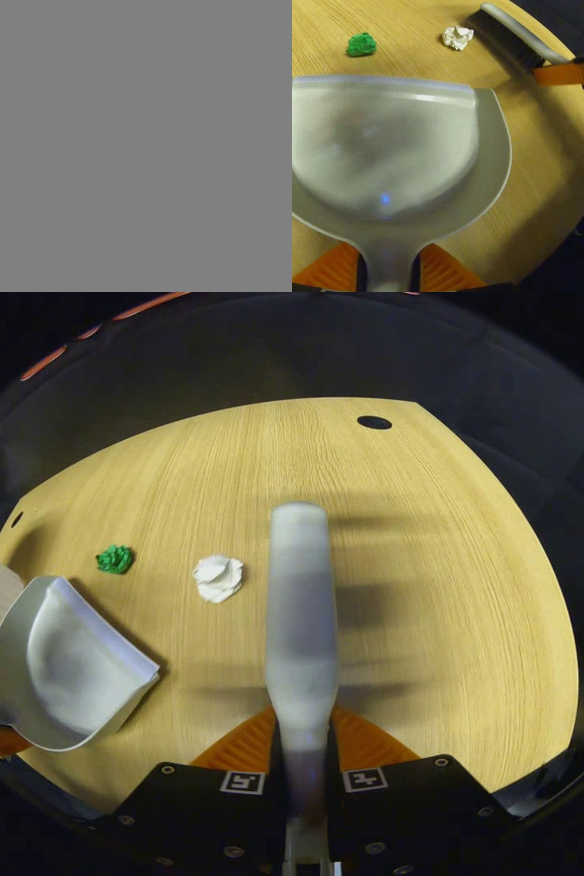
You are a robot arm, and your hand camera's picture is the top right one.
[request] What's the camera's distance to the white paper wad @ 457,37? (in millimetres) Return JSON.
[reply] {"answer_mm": 232}
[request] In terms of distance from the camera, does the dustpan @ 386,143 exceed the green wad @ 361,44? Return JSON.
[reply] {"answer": false}
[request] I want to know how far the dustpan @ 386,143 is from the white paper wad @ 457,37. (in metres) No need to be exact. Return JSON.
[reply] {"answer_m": 0.18}
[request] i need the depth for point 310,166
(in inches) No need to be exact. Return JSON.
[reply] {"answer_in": 5}
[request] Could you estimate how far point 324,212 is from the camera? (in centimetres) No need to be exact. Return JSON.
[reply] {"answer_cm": 12}
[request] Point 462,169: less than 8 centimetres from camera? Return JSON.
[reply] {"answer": false}
